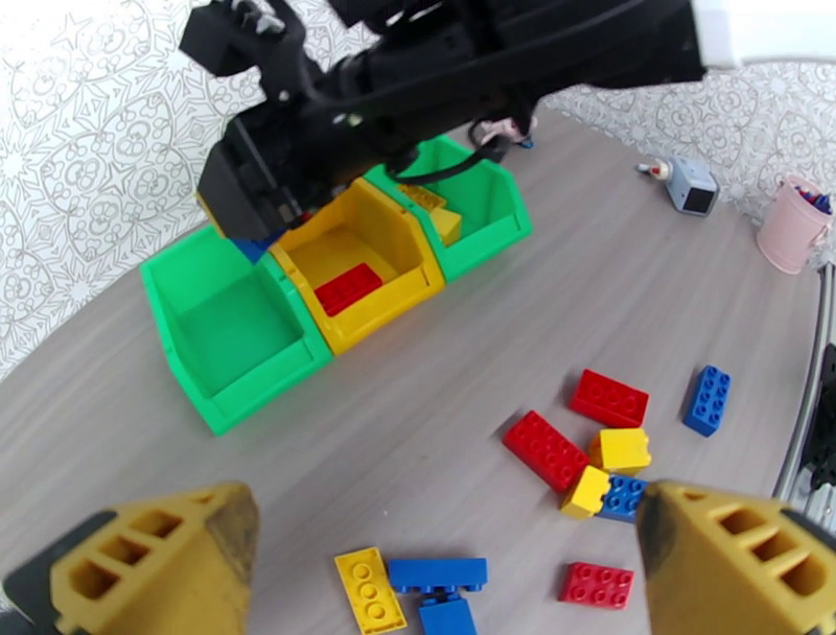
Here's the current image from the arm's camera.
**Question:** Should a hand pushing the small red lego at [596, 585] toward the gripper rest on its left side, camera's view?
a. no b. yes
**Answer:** a. no

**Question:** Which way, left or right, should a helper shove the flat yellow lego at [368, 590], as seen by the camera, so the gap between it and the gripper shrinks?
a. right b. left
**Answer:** a. right

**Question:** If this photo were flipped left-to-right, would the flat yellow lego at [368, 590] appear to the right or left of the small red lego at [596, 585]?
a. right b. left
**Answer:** a. right

